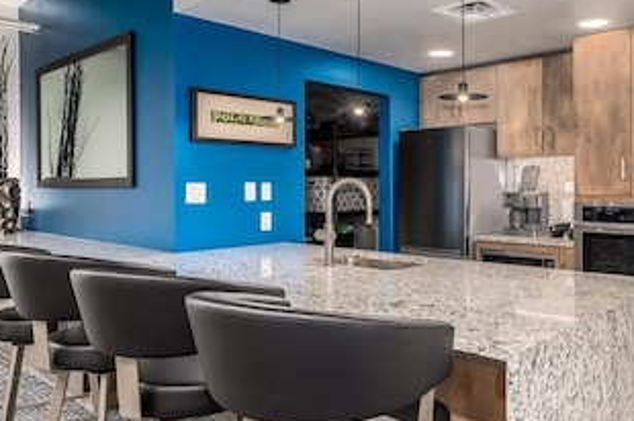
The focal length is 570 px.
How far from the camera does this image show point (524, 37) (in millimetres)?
3759

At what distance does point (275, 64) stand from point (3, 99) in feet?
9.27

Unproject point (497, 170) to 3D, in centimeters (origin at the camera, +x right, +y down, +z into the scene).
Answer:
(154, -34, 460)

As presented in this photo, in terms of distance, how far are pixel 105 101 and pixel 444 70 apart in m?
2.66

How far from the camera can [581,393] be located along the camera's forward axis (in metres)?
1.45

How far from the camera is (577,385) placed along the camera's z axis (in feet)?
4.72

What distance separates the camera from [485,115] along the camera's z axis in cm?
457

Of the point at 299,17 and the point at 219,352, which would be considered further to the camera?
the point at 299,17

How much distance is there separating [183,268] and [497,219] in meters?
2.71

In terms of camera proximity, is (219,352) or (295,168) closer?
(219,352)

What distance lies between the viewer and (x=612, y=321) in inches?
61.7

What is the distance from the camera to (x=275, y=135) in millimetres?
3921

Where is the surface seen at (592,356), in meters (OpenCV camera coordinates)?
(0.77, 0.41, 1.49)

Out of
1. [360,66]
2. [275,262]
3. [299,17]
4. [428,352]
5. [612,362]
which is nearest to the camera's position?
[428,352]

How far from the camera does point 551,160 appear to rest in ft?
14.9

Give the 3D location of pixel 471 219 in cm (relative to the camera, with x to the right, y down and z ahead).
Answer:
(123, 7, 433)

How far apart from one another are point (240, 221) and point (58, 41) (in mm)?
2290

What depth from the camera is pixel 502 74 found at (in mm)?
4431

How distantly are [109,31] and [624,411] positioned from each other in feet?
12.7

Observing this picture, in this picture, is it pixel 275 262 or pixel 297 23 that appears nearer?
pixel 275 262

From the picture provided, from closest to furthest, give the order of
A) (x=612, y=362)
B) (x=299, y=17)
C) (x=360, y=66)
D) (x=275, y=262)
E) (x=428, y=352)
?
1. (x=428, y=352)
2. (x=612, y=362)
3. (x=275, y=262)
4. (x=299, y=17)
5. (x=360, y=66)

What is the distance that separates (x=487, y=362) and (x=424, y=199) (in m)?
2.99

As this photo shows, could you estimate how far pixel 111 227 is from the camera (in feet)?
13.8
